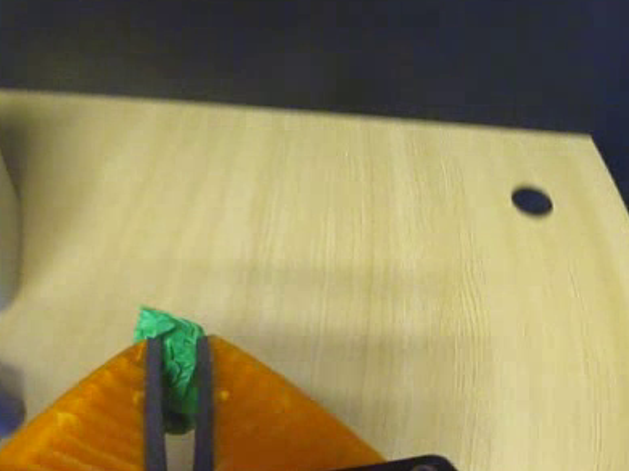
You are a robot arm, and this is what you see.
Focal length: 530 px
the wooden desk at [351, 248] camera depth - 50.4 centimeters
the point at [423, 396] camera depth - 41.4 centimeters
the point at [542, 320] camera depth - 45.8 centimeters
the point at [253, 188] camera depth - 54.5 centimeters
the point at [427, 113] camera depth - 60.5 centimeters
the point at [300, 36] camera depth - 51.1 centimeters
